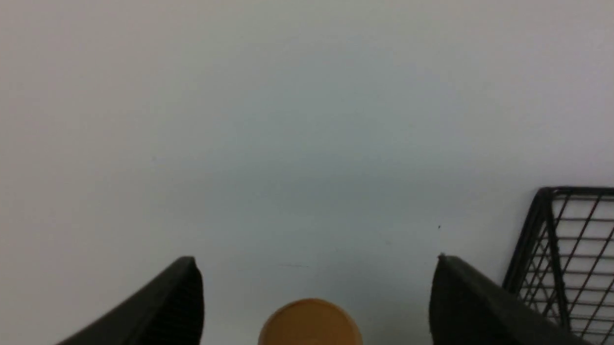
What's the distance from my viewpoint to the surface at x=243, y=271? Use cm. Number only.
26.0
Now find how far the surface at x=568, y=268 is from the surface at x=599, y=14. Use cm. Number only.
13.7
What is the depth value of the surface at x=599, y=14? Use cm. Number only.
16.3
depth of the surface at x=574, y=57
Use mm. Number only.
173
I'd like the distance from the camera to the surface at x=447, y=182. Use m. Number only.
0.211
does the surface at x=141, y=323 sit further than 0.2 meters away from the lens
nope
